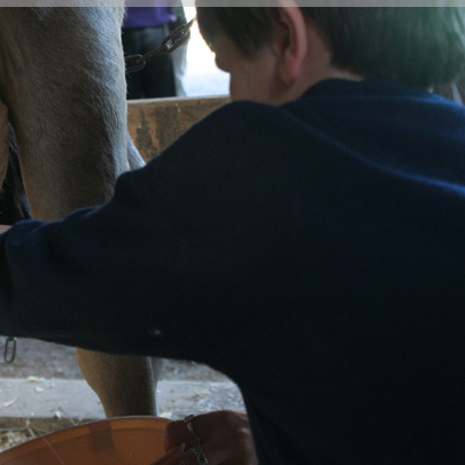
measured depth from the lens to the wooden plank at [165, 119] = 2.16m
